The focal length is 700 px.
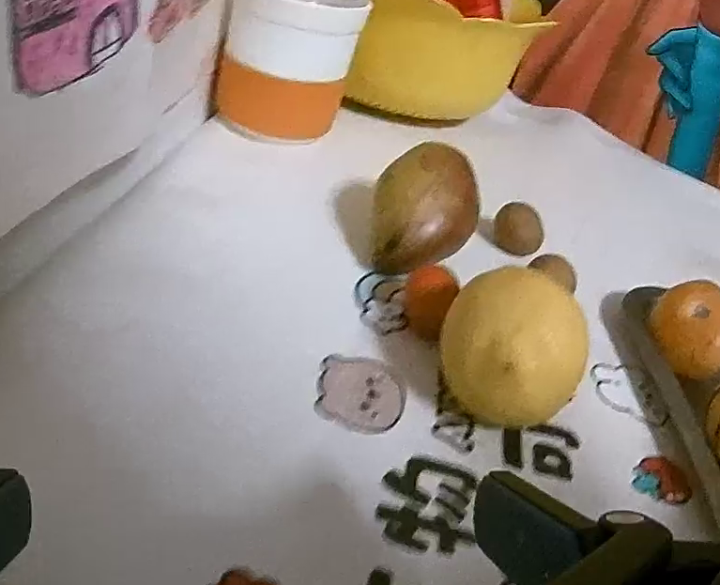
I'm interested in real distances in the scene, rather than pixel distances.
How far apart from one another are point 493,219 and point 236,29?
183 millimetres

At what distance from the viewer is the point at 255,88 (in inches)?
15.62

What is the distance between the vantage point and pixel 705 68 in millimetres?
821

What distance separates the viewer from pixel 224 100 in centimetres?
41.0

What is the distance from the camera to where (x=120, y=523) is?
176 millimetres

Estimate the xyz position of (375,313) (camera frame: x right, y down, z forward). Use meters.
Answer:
(0.007, 0.009, 0.296)

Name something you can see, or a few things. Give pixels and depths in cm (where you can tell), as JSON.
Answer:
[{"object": "white-and-orange jar", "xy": [289, 56], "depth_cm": 38.6}, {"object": "table", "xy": [153, 333], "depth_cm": 24.5}, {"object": "yellow plastic bowl", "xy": [435, 61], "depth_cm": 45.7}, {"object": "small orange fruit", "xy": [432, 298]}, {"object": "large smooth yellow lemon-like fruit", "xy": [514, 345], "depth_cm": 22.6}, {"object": "brown-green mango", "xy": [425, 207], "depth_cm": 31.1}]

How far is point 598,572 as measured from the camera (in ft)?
0.28

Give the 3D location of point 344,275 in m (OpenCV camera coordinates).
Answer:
(-0.007, -0.008, 0.315)

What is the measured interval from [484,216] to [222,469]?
257 millimetres

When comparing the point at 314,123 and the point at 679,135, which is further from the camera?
the point at 679,135

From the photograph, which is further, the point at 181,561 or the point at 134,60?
the point at 134,60

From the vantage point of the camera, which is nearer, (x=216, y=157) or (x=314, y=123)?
(x=216, y=157)

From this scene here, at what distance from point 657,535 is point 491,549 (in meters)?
0.05

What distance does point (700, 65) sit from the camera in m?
0.82

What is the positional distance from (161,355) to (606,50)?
79.1 centimetres

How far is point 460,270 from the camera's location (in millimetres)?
349

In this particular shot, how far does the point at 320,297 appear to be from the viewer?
0.29m
